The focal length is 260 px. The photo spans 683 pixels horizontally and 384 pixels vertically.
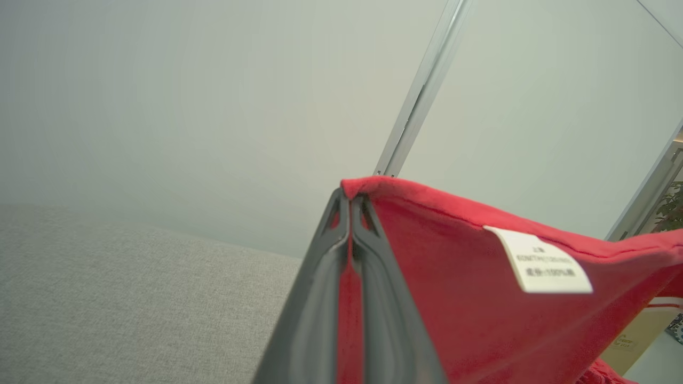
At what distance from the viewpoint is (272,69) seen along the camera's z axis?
1.393ft

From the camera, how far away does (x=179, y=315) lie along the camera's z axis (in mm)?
241

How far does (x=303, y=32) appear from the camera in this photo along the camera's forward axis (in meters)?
0.419

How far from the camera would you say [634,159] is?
2.247 ft

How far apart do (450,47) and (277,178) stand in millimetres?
415

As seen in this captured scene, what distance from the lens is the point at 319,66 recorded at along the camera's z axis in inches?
17.64

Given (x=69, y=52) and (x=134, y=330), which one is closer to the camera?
(x=134, y=330)

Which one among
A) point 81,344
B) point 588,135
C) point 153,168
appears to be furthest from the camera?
point 588,135

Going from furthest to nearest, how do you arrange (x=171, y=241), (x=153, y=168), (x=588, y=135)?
1. (x=588, y=135)
2. (x=153, y=168)
3. (x=171, y=241)

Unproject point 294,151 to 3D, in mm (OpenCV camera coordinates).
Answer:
(-86, -63, 492)

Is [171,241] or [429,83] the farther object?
[429,83]

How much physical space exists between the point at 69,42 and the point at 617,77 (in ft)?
3.470

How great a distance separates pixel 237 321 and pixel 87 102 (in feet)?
1.323

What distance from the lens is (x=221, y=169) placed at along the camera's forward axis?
470 mm

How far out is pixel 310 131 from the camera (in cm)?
48.7

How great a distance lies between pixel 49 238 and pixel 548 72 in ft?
2.852

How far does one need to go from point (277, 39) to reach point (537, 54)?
1.730ft

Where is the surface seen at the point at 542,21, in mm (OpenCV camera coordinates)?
(406, -329, 506)

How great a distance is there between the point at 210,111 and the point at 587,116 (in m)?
0.836

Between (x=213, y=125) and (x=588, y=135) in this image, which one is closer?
(x=213, y=125)

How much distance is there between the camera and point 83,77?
363 millimetres

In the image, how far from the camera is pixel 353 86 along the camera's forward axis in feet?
1.567

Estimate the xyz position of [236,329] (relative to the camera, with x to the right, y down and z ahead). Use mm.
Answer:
(-101, 140, 251)
